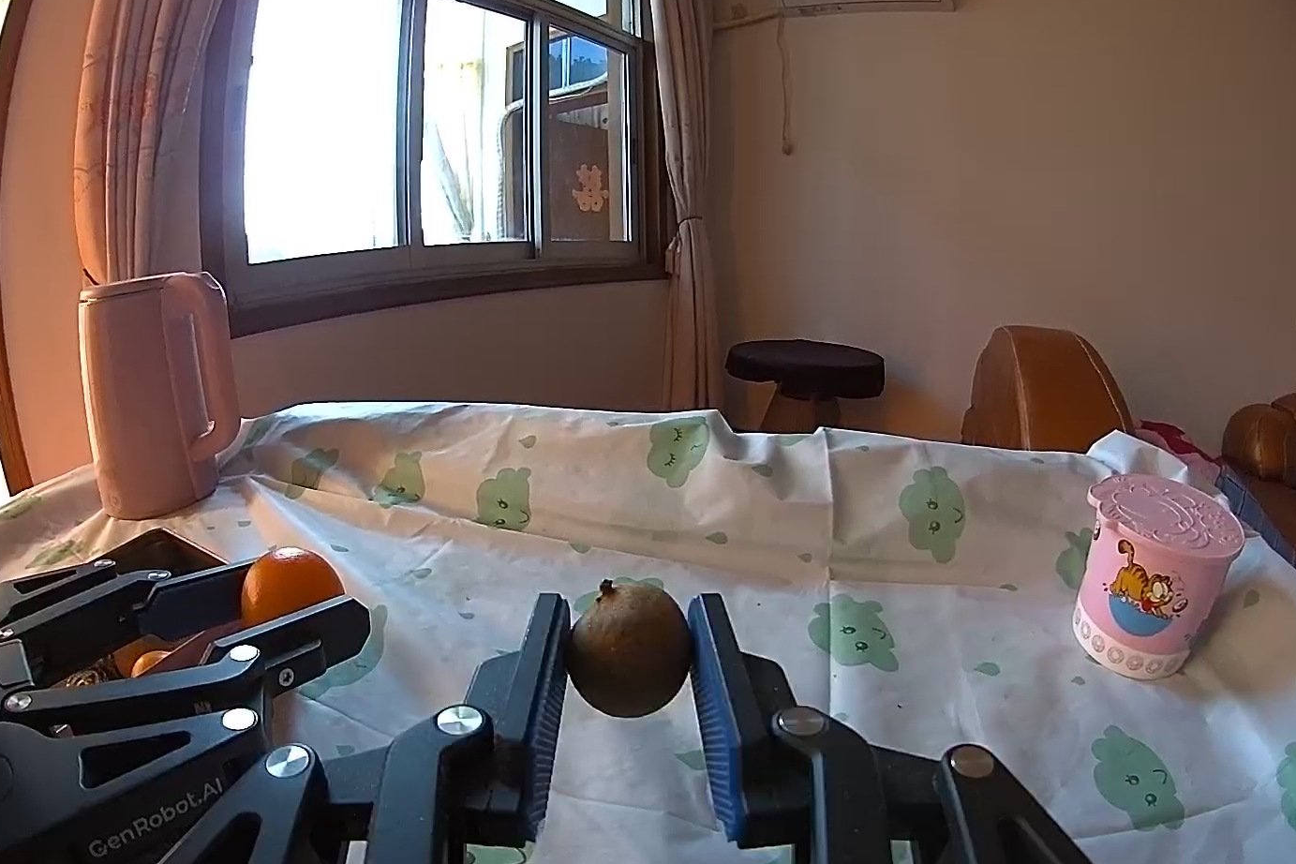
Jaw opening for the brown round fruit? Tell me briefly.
Close to 0.024 m.
